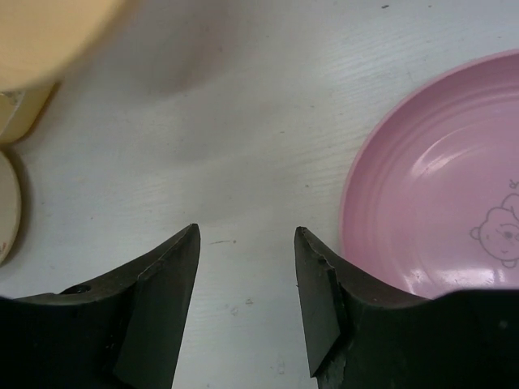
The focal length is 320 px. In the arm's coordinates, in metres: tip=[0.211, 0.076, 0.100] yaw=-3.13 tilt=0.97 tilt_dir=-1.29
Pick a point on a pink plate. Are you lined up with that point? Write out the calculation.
Pink plate: pixel (438, 203)
Going straight down, the gripper lands at: (294, 226)
Error right in the picture ≈ 0.093 m
Error up in the picture ≈ 0.018 m
Picture right, in the arm's axes = (cos(yaw), sin(yaw)) = (cos(-3.13), sin(-3.13)) = (-1.000, -0.012)
Picture up, in the arm's axes = (-sin(yaw), cos(yaw)) = (0.012, -1.000)
Move = error right * picture right + error up * picture up = 0.093 * (-1.000, -0.012) + 0.018 * (0.012, -1.000) = (-0.093, -0.019) m
Goal = tip + move = (0.211, 0.076) + (-0.093, -0.019) = (0.118, 0.057) m
Length of the move = sqrt((-0.093)^2 + (-0.019)^2) = 0.095 m
Lined up (within 0.02 m)? 0.095 >= 0.02, so no
